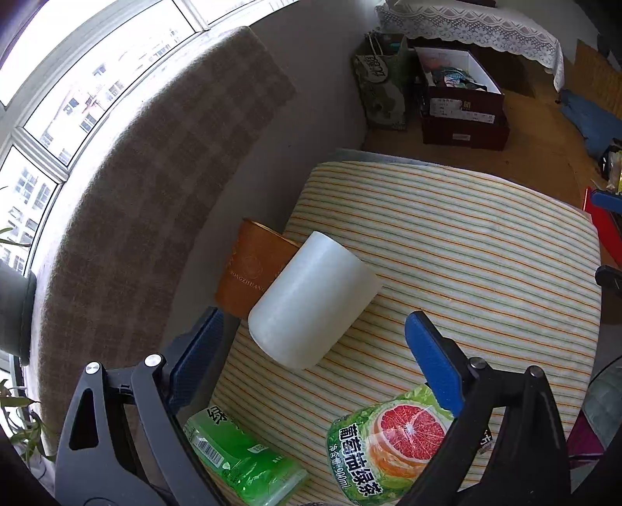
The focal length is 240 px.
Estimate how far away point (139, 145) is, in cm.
14.5
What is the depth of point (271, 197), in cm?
31.5
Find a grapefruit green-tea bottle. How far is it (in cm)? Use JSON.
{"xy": [379, 448], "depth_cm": 9.7}
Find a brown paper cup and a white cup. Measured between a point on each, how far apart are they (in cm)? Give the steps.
Brown paper cup: pixel (262, 252), depth ~ 20.2 cm
White cup: pixel (325, 287), depth ~ 16.2 cm
Gap in the image plane ~ 5.6 cm
Depth gap = 20.2 - 16.2 = 4.0 cm
Total distance = sqrt(gap in the image plane**2 + depth gap**2) = sqrt(5.6**2 + 4.0**2) = 6.9 cm
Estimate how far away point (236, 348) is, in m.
0.238
